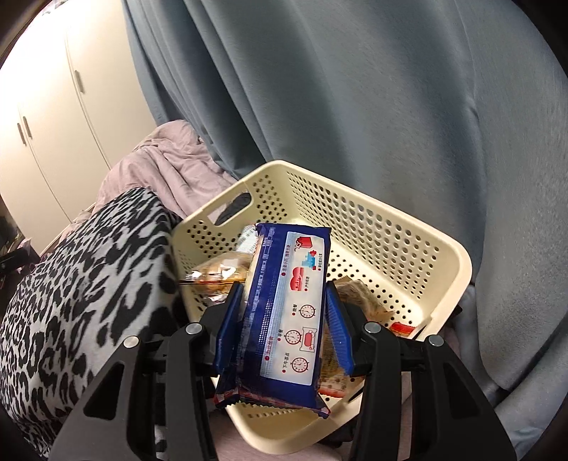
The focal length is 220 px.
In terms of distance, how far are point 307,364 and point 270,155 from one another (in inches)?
13.59

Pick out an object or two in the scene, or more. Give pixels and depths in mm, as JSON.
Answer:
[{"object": "long dark blue snack pack", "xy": [287, 304], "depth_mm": 103}, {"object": "cream perforated basket", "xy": [408, 255], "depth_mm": 177}]

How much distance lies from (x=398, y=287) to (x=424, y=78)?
8.24 inches

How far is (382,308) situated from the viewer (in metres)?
0.210

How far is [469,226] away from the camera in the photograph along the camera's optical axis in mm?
159

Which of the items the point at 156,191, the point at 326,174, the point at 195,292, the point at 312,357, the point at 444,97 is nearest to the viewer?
the point at 312,357

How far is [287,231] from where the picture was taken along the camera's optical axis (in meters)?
0.136

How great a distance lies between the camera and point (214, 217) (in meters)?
0.309

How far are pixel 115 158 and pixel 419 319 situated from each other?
1478 mm

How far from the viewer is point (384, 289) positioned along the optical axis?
22.5 centimetres

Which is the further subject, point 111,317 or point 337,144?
point 337,144

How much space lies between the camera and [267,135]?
315 millimetres

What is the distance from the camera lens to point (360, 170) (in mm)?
263

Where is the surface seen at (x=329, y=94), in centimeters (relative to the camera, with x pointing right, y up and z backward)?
(6.4, 19.1, -25.2)

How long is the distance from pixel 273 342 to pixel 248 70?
315mm

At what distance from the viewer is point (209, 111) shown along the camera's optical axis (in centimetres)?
34.5

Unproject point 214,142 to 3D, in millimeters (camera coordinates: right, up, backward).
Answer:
(-142, 188, -409)

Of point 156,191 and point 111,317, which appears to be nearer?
point 111,317
